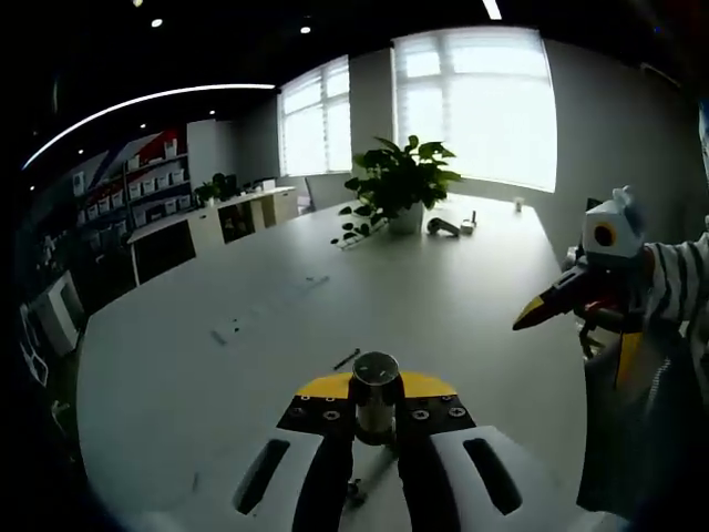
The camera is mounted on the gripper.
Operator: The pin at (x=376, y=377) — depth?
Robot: Around 97mm.
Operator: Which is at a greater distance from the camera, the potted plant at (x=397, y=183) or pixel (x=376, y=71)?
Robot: Pixel (x=376, y=71).
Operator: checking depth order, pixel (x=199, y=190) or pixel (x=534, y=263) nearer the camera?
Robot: Pixel (x=534, y=263).
